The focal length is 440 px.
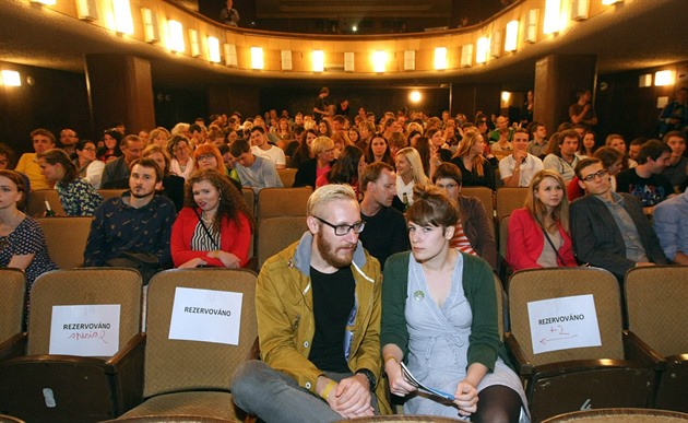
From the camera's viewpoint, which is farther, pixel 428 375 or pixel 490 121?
pixel 490 121

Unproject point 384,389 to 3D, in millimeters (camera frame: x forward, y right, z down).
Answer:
(1886, 174, 757)

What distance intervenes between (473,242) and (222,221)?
170cm

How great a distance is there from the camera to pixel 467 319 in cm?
185

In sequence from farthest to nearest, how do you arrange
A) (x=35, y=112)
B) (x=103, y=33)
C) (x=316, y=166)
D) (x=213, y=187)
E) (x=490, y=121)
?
(x=490, y=121) → (x=35, y=112) → (x=103, y=33) → (x=316, y=166) → (x=213, y=187)

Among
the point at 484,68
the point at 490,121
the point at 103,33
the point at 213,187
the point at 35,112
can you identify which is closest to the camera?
the point at 213,187

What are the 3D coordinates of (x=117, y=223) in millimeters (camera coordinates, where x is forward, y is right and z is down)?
(2848, -1455, 77)

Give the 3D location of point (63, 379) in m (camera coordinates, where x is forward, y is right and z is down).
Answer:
(1.86, -1.17, 0.70)

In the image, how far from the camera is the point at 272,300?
1844 millimetres

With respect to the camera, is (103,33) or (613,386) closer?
(613,386)

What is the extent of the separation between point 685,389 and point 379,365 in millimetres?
1322

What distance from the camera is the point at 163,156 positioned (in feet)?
13.3

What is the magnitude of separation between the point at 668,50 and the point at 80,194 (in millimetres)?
8548

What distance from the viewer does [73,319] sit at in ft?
6.91

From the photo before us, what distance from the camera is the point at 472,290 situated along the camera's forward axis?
1.87 meters

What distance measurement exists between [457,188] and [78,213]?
9.92 ft

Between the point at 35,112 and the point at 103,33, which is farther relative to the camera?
the point at 35,112

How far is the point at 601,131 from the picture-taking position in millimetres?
11422

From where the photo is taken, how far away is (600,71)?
1007 cm

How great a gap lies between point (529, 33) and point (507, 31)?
4.10 feet

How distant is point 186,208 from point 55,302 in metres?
1.04

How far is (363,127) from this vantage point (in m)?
9.27

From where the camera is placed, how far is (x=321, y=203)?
184 centimetres
